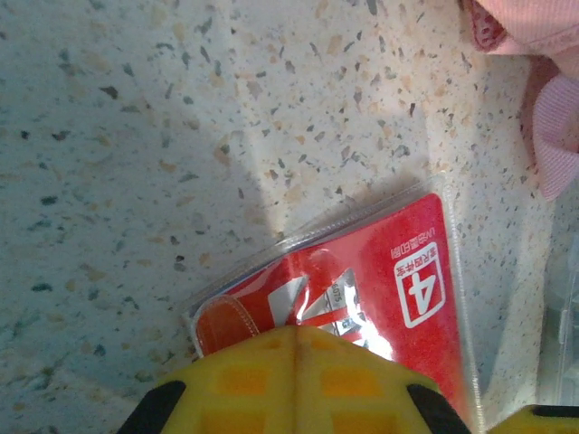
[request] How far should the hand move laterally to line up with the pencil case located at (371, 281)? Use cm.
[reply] right by 2.1
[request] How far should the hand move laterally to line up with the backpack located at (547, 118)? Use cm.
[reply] right by 9.4
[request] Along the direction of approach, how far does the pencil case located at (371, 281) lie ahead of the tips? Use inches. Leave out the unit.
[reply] 0.5
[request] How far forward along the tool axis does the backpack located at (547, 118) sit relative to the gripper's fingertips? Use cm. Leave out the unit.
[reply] 6.7
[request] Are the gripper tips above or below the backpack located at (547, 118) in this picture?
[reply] below
